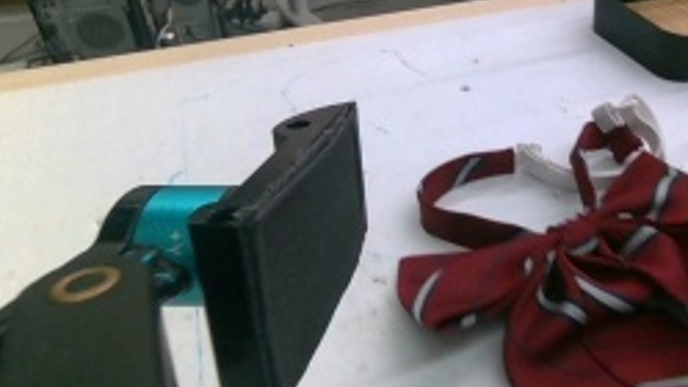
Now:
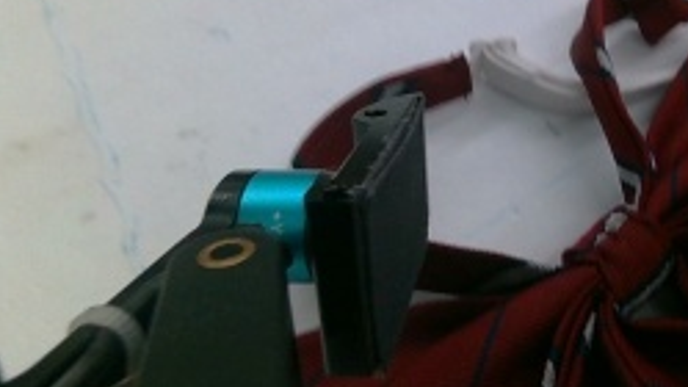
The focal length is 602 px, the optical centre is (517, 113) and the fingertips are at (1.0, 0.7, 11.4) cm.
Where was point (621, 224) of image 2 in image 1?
[575, 218]
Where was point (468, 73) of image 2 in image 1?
[513, 159]
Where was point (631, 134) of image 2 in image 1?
[591, 190]
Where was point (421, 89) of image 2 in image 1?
[487, 164]
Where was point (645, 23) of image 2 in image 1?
[615, 150]
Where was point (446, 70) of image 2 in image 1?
[502, 155]
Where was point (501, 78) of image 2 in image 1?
[532, 166]
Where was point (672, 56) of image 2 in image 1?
[625, 165]
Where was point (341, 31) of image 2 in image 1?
[448, 137]
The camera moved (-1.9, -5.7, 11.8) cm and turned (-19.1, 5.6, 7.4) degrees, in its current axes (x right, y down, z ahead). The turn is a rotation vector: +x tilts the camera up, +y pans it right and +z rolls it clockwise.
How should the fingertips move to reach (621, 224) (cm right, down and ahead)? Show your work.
Same point in image 1: (575, 218)
Lens distortion: small
Without the rotation = (575, 218) rotated by (19.1, -5.6, -7.4) degrees = (516, 11)
Disparity in y = 11 - 224 = -213 px
Pixels from centre = 11 - 113 = -102 px
Depth = (focal length * move down - pixels from centre * move ahead) / disparity = (602 * (-5.7) - (-102) * 11.8) / (-213) = (-3431.4 - (-1203.6)) / (-213) = -2227.8 / (-213) = 10.5 cm
Right of the camera = (x - centre x) * depth / focal length = (621 - 517) * 10.5 / 602 = 1.8 cm
Down from the camera = (y - centre y) * depth / focal length = (224 - 113) * 10.5 / 602 = 1.9 cm
From the fingertips = (right, down, depth) - fingertips = (1.8, 1.9, 10.5) - (1.0, 0.7, 11.4) = (0.8, 1.2, -0.9) cm
Between the fingers? yes
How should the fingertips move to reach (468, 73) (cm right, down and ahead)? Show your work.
Same point in image 1: (513, 159)
Lens distortion: small
Without the rotation = (513, 159) rotated by (19.1, -5.6, -7.4) degrees = (445, -41)
Disparity in y = -41 - 73 = -114 px
Pixels from centre = -41 - 113 = -154 px
Depth = (focal length * move down - pixels from centre * move ahead) / disparity = (602 * (-5.7) - (-154) * 11.8) / (-114) = (-3431.4 - (-1817.2)) / (-114) = -1614.2 / (-114) = 14.2 cm
Right of the camera = (x - centre x) * depth / focal length = (468 - 517) * 14.2 / 602 = -1.2 cm
Down from the camera = (y - centre y) * depth / focal length = (73 - 113) * 14.2 / 602 = -0.9 cm
From the fingertips = (right, down, depth) - fingertips = (-1.2, -0.9, 14.2) - (1.0, 0.7, 11.4) = (-2.2, -1.6, 2.8) cm
Between the fingers? no
